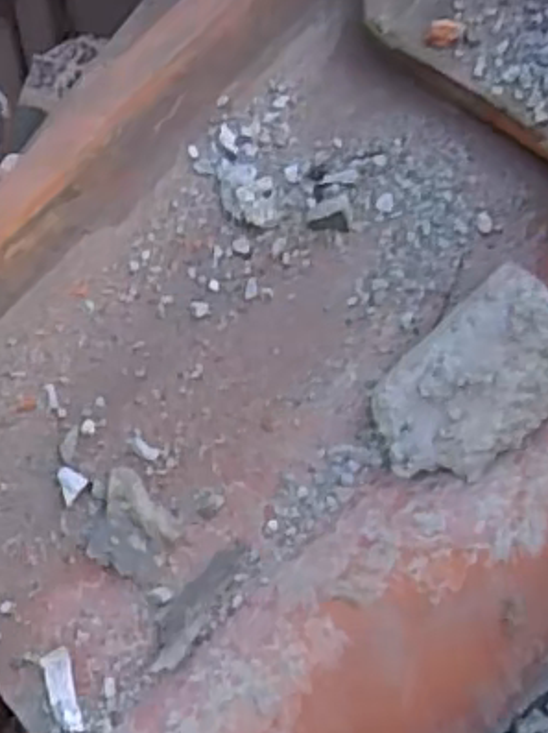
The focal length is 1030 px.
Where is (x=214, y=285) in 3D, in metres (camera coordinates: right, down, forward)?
(-0.019, -0.027, 0.328)

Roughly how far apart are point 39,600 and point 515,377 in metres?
0.157

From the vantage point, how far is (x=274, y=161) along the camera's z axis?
333mm

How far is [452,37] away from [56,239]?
14.2 centimetres

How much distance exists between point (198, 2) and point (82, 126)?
5.9 cm

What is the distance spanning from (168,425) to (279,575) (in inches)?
2.21

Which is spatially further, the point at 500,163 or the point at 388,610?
the point at 500,163

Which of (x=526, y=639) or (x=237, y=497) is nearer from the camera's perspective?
(x=526, y=639)

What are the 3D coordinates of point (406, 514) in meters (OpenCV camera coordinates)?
(0.036, 0.039, 0.291)

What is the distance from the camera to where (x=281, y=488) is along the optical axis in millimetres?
314

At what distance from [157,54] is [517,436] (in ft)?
0.552

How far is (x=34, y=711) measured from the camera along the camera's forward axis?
0.312m

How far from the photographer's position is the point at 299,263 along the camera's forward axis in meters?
0.326

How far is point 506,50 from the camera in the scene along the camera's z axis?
0.312m

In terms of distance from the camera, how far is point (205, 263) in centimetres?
32.9

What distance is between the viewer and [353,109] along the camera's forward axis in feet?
1.098

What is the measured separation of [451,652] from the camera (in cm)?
27.4

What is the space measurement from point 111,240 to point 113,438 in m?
0.064

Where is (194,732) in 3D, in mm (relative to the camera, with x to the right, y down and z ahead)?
(-21, 95, 286)

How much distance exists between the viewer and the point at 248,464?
12.53 inches

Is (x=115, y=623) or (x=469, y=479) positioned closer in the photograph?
(x=469, y=479)
